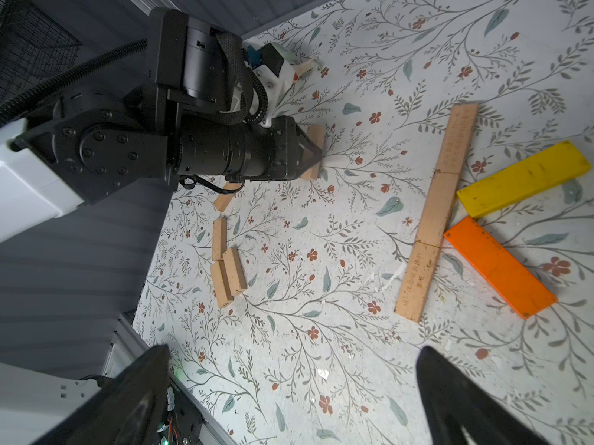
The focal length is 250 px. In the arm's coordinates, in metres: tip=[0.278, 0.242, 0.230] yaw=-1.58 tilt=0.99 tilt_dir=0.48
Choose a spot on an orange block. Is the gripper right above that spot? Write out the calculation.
Orange block: at (492, 260)
Spot straight below the gripper: (416, 336)
Error right in the image ≈ 0.076 m
Error up in the image ≈ 0.063 m
Image right, in the arm's axes = (cos(yaw), sin(yaw)) = (cos(-1.58), sin(-1.58)) = (-0.009, -1.000)
Image up, in the arm's axes = (-sin(yaw), cos(yaw)) = (1.000, -0.009)
Move = error right · image right + error up · image up = 0.076 · (-0.009, -1.000) + 0.063 · (1.000, -0.009) = (0.062, -0.077) m
New position = tip + move = (0.278, 0.242) + (0.062, -0.077) = (0.340, 0.165) m
Distance to move = √(0.062² + (-0.077)²) = 0.099 m
Lined up (within 0.02 m)? 0.099 ≥ 0.02, so no
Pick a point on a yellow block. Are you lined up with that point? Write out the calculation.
Yellow block: at (558, 164)
Spot straight below the gripper: (416, 336)
Error right in the image ≈ 0.139 m
Error up in the image ≈ 0.134 m
Image right, in the arm's axes = (cos(yaw), sin(yaw)) = (cos(-1.58), sin(-1.58)) = (-0.009, -1.000)
Image up, in the arm's axes = (-sin(yaw), cos(yaw)) = (1.000, -0.009)
Move = error right · image right + error up · image up = 0.139 · (-0.009, -1.000) + 0.134 · (1.000, -0.009) = (0.133, -0.140) m
New position = tip + move = (0.278, 0.242) + (0.133, -0.140) = (0.411, 0.102) m
Distance to move = √(0.133² + (-0.140)²) = 0.193 m
Lined up (within 0.02 m)? 0.193 ≥ 0.02, so no
